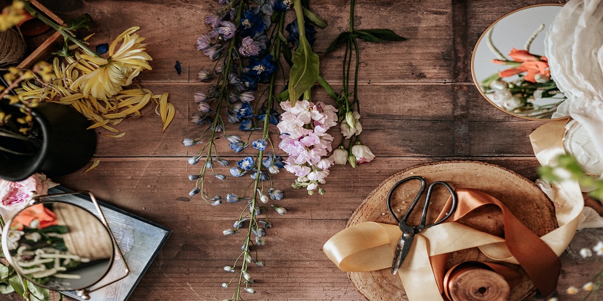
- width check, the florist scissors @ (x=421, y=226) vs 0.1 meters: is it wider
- no
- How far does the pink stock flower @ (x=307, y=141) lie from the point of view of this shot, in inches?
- ~26.3 inches
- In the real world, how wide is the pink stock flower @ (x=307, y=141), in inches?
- ~2.8 inches
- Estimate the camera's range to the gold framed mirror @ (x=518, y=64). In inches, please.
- ~27.8 inches
